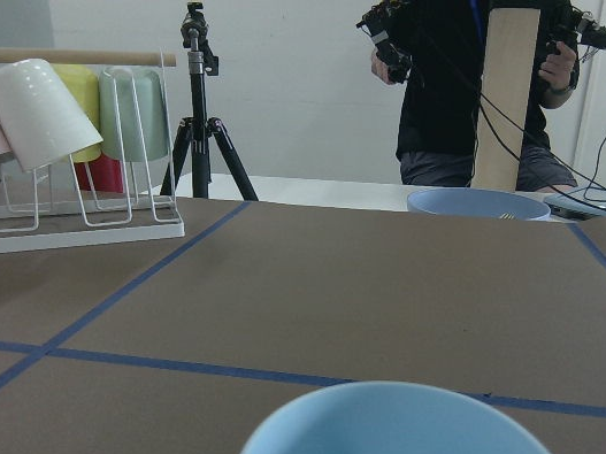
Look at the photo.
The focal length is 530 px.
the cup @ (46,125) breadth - 63 millimeters
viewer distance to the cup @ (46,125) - 457 millimeters
